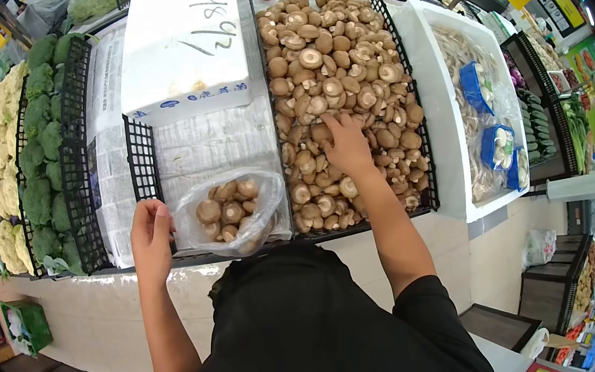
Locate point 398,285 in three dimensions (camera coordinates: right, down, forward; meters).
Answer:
(0.168, 0.159, 0.329)

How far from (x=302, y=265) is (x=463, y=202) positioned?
1.333 feet

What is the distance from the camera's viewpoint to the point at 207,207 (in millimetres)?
414

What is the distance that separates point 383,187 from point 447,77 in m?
0.339

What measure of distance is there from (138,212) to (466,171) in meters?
0.652

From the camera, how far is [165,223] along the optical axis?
27.0 cm

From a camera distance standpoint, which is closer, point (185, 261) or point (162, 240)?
point (162, 240)

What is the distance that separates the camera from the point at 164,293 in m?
0.269

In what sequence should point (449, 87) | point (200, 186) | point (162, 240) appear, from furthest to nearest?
1. point (449, 87)
2. point (200, 186)
3. point (162, 240)

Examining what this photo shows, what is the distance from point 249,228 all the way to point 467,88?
0.610 meters

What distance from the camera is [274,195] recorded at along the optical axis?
0.400 m

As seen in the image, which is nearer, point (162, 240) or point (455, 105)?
point (162, 240)

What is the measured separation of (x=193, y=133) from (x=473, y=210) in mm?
724

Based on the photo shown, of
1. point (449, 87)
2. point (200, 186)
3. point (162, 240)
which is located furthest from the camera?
point (449, 87)

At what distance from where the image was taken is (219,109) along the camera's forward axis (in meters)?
0.523

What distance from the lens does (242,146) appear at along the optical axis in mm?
555

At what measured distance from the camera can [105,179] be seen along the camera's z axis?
44.1 cm

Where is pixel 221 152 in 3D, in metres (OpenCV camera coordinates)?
(-0.185, -0.084, 0.542)

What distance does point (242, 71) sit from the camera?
38.1 centimetres

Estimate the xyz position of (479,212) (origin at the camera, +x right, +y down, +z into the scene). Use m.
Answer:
(0.473, 0.061, 0.460)

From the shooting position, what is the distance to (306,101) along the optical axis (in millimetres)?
467

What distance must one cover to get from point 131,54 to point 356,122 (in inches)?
19.89
